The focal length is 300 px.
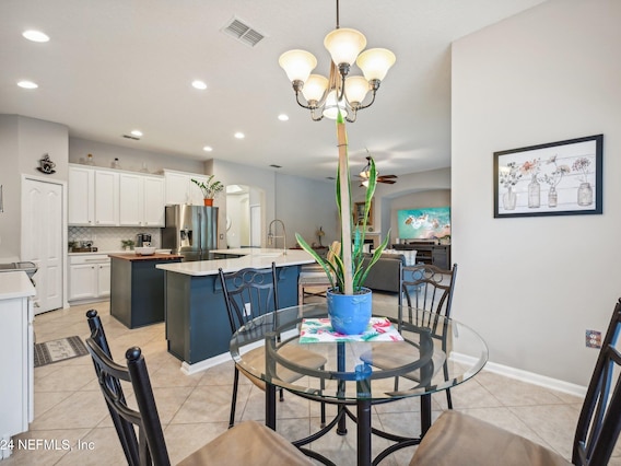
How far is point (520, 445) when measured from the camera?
0.98 m

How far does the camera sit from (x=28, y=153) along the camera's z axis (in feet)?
14.3

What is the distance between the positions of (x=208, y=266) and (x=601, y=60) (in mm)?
3293

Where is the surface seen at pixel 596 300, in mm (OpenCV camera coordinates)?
(1904, 447, 1938)

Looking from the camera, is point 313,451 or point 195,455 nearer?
point 195,455

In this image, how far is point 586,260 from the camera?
1973 mm

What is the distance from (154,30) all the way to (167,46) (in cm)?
21

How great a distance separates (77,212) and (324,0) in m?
4.91

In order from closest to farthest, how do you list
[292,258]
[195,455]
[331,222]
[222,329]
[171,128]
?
[195,455]
[222,329]
[292,258]
[171,128]
[331,222]

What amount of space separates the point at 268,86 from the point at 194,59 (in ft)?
2.69

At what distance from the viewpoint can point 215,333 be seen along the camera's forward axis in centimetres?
274

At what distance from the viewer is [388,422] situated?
1820mm

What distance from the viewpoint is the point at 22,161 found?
4304 mm

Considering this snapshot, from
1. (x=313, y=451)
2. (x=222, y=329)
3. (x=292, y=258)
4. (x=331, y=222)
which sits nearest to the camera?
(x=313, y=451)

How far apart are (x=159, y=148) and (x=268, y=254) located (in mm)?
3355

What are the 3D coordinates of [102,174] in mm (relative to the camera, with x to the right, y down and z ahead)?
(-3441, -970, 5218)

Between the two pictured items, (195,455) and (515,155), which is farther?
(515,155)

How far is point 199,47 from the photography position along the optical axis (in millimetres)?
2727

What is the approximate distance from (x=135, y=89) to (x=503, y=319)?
433 cm

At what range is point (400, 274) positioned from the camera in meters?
2.16

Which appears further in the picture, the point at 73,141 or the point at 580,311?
the point at 73,141

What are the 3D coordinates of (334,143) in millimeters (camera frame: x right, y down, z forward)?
(452, -1655, 5642)

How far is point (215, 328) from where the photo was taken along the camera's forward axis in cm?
274
